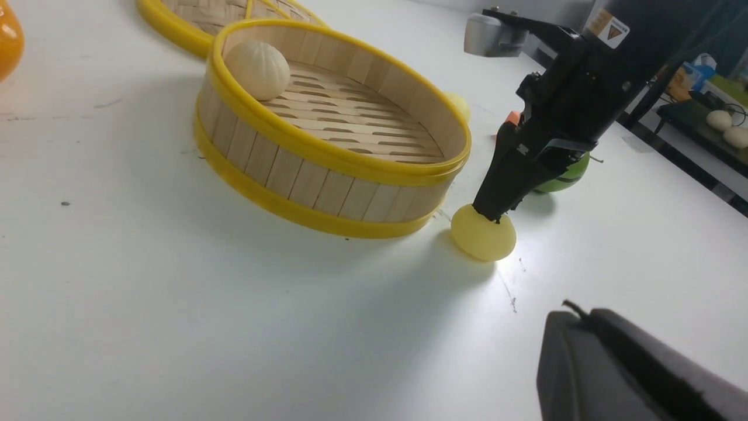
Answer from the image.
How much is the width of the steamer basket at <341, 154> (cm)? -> around 20.0 cm
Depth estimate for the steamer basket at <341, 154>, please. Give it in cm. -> around 34.7 cm
